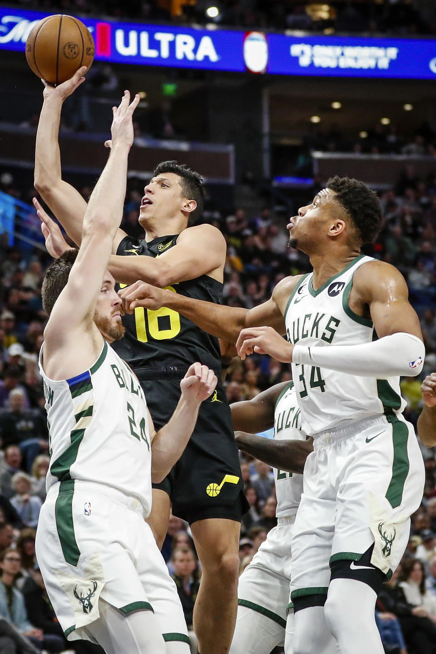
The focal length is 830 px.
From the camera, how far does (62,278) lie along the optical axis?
3.81 meters

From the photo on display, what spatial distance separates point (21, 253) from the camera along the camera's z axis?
15.1 m

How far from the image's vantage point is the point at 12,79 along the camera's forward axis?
22.7 m

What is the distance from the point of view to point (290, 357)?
12.7 feet

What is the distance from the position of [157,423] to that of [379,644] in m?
1.67

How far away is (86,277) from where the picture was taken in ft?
11.5

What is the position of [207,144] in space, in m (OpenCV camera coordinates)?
(-0.29, -4.95, 22.59)

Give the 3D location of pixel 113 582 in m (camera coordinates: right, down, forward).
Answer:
(-0.40, 0.99, 3.22)

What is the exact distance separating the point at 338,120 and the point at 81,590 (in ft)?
90.5

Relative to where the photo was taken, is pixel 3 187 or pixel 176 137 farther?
pixel 176 137

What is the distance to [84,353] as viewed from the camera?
11.7 ft

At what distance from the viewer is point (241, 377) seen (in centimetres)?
1264

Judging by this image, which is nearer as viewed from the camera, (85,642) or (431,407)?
(431,407)

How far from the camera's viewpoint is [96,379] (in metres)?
3.57

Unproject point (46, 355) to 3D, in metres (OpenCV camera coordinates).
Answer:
(-0.74, 0.12, 3.58)

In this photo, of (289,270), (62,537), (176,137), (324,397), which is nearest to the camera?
(62,537)

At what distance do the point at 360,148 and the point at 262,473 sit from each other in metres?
16.4

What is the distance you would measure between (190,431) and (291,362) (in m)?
0.59

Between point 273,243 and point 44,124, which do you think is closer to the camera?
point 44,124

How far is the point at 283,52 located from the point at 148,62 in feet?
13.6

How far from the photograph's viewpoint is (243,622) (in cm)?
465

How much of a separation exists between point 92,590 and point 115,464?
0.52 meters

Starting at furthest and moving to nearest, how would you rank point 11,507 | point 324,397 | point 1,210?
1. point 1,210
2. point 11,507
3. point 324,397
